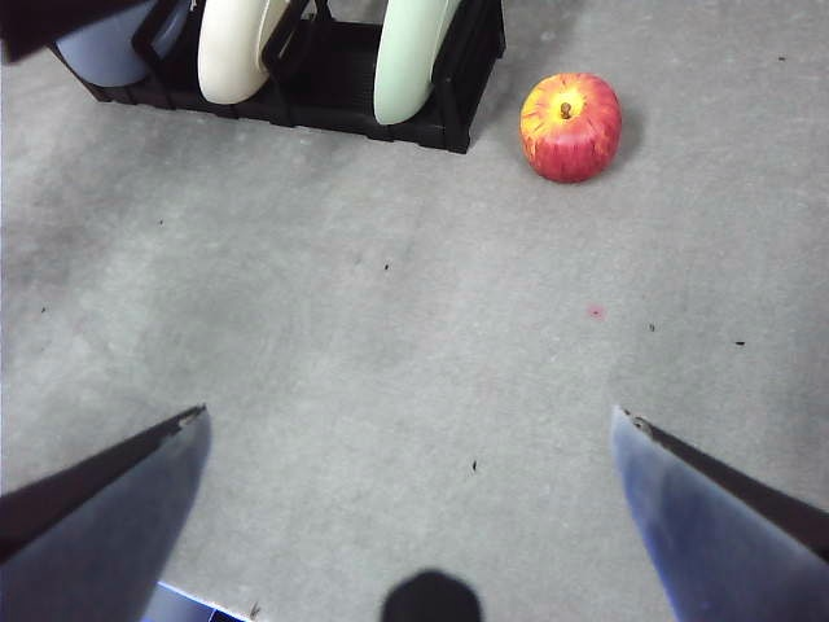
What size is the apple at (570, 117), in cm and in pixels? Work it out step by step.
Real size ≈ 7.4 cm
Opposite edges: (570, 73), (570, 182)
Size in pixels = 182 − 73 = 109 px
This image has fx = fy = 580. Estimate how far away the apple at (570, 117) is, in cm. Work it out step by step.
Depth = focal length × real size / size in pixels = 580 × 7.4 / 109 = 39.4 cm
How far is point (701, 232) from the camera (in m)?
0.41
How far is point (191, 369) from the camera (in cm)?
44.5
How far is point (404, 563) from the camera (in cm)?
35.9
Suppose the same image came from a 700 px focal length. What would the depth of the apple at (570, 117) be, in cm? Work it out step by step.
Depth = focal length × real size / size in pixels = 700 × 7.4 / 109 = 47.5 cm
